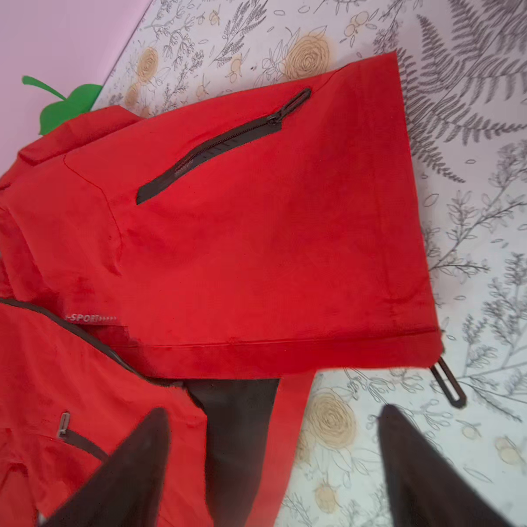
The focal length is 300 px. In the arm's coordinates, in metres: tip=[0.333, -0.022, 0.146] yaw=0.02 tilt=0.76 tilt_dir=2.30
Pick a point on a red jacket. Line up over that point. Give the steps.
Red jacket: pixel (214, 231)
Where the gripper would land: (369, 356)
Gap right in the image ≈ -0.119 m
Gap up in the image ≈ 0.086 m
Image right, in the arm's axes = (cos(yaw), sin(yaw)) = (cos(0.02), sin(0.02)) = (1.000, 0.020)
Image up, in the arm's axes = (-sin(yaw), cos(yaw)) = (-0.020, 1.000)
Move = gap right × image right + gap up × image up = -0.119 × (1.000, 0.020) + 0.086 × (-0.020, 1.000) = (-0.121, 0.084) m
Target = tip + move = (0.333, -0.022) + (-0.121, 0.084) = (0.212, 0.062) m
Distance to move = √((-0.121)² + 0.084²) = 0.147 m
Lined up before moving (within 0.02 m)? 0.147 ≥ 0.02, so no
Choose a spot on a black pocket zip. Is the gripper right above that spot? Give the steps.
Black pocket zip: pixel (266, 125)
Where the gripper would land: (369, 356)
Gap right in the image ≈ -0.067 m
Gap up in the image ≈ 0.158 m
Image right, in the arm's axes = (cos(yaw), sin(yaw)) = (cos(0.02), sin(0.02)) = (1.000, 0.020)
Image up, in the arm's axes = (-sin(yaw), cos(yaw)) = (-0.020, 1.000)
Move = gap right × image right + gap up × image up = -0.067 × (1.000, 0.020) + 0.158 × (-0.020, 1.000) = (-0.070, 0.157) m
Target = tip + move = (0.333, -0.022) + (-0.070, 0.157) = (0.263, 0.135) m
Distance to move = √((-0.070)² + 0.157²) = 0.172 m
Lined up (within 0.02 m)? 0.172 ≥ 0.02, so no
